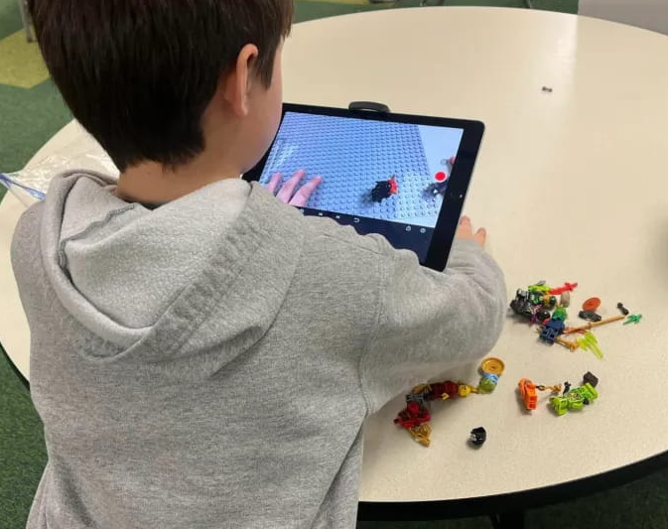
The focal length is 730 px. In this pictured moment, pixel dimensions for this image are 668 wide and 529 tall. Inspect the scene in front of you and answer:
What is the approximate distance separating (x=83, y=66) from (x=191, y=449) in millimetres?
320

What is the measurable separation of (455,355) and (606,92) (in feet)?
2.35

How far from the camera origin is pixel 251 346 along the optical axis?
1.85ft

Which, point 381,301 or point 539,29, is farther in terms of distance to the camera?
point 539,29

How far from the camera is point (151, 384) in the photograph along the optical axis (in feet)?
1.81

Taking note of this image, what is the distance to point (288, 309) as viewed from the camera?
0.57 m

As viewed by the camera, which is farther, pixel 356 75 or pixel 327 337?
pixel 356 75

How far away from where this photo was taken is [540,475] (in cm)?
69

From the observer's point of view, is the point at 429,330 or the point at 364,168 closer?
the point at 429,330

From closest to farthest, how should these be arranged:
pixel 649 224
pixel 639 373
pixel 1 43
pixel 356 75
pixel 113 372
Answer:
pixel 113 372
pixel 639 373
pixel 649 224
pixel 356 75
pixel 1 43

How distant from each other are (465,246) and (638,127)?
497 millimetres

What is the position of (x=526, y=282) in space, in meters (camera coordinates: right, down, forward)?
(0.23, 0.02, 0.88)

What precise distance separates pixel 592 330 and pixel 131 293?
0.52m

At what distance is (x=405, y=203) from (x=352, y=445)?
0.97 feet

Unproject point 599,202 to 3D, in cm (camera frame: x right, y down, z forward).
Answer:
(36, -8, 99)

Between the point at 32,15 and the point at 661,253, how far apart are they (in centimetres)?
75

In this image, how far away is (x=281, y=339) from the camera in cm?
57

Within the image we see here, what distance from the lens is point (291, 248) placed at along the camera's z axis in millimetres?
565

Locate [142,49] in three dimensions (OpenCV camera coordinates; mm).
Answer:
(-152, -171, 563)

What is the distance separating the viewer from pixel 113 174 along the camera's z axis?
3.66 feet

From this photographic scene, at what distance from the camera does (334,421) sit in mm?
618

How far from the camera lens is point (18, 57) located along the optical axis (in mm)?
3195

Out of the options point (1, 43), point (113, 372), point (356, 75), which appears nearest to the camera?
point (113, 372)
